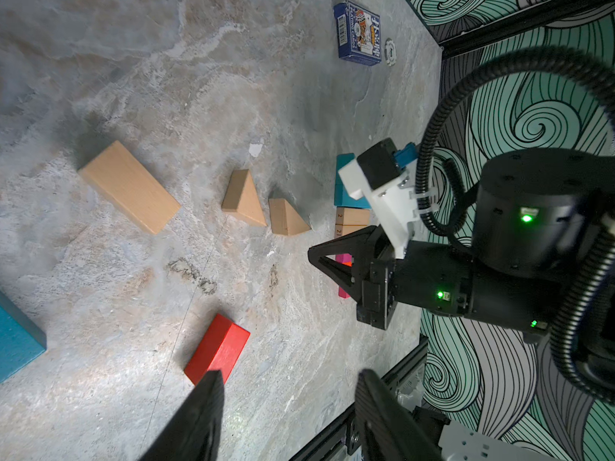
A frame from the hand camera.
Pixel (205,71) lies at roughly 232 mm from the camera.
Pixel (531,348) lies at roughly 634 mm from the camera.
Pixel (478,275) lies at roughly 212 mm from the camera.
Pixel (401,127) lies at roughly 535 mm from the camera.
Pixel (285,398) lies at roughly 345 mm from the camera.
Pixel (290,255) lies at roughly 331 mm from the camera.
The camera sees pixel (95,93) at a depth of 174 mm.
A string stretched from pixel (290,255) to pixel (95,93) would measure 236 mm.
